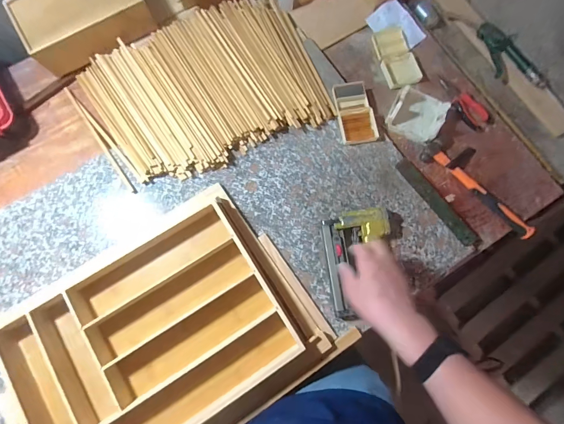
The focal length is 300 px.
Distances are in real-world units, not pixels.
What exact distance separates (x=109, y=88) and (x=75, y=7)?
164mm

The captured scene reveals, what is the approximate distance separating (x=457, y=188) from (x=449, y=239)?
11.6cm

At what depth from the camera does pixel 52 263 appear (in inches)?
23.72

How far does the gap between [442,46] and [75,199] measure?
920 mm

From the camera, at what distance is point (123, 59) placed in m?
0.67

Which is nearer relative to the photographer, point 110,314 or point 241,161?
point 110,314

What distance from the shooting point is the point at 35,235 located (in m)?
0.61

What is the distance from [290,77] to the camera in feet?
2.22

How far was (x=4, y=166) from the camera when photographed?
658 millimetres

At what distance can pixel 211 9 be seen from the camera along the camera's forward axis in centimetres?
68.9

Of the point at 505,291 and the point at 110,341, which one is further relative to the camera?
the point at 505,291

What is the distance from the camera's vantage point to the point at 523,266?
4.539 ft

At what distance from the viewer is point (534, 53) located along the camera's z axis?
28.29 inches

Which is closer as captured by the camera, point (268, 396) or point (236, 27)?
point (268, 396)

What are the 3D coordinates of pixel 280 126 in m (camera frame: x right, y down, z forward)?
(-0.003, -0.185, 0.653)

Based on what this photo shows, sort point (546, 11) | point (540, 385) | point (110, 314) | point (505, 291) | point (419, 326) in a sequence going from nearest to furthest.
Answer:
point (419, 326) → point (110, 314) → point (546, 11) → point (540, 385) → point (505, 291)

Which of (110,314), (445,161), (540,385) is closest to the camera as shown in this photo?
(110,314)

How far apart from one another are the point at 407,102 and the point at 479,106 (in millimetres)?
171

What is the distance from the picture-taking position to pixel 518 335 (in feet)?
4.38

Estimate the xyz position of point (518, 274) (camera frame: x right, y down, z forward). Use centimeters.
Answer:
(108.3, 28.4, 139.1)

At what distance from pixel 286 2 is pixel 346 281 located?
2.170ft

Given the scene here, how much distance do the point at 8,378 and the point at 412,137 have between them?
0.89 m

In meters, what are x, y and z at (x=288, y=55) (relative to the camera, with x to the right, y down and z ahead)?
(0.015, -0.360, 0.697)
